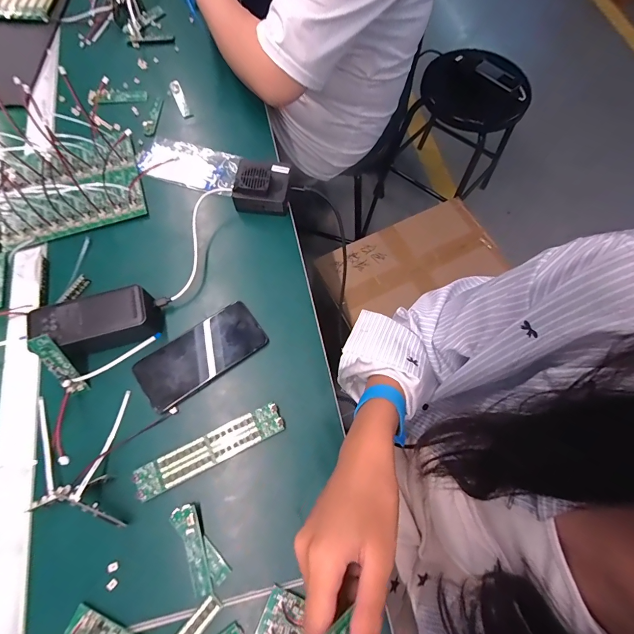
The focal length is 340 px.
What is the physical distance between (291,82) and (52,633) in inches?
27.32

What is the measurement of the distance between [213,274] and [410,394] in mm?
320

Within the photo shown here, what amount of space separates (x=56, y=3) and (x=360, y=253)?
0.772 metres

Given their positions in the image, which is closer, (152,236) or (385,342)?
(385,342)

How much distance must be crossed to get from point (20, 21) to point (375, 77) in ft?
2.126

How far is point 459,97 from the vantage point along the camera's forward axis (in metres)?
0.920

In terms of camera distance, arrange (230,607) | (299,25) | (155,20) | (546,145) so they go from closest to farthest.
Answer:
(230,607)
(299,25)
(155,20)
(546,145)

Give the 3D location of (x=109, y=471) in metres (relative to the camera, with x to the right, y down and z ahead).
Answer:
(-0.226, 0.168, 0.370)

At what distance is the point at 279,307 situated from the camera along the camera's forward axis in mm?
490

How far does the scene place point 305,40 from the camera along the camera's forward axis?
0.454 meters

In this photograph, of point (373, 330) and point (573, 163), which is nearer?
point (373, 330)

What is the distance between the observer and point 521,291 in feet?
0.774

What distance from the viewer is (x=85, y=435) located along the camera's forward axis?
1.285 feet

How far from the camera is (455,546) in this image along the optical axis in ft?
1.419

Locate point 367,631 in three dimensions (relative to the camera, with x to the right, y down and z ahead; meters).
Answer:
(0.028, 0.174, 0.188)

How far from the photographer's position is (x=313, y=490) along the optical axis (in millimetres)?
374

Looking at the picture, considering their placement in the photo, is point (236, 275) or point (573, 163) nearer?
point (236, 275)

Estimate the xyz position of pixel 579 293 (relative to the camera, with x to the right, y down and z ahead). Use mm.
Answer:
(154, -14, 199)

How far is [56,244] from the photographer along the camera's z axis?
47.2 cm

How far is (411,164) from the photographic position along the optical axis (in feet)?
4.402

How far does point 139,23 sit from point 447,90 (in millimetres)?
750

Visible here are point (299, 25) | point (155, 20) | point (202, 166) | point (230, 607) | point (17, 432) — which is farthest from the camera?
point (155, 20)

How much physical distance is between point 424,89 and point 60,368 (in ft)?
3.486
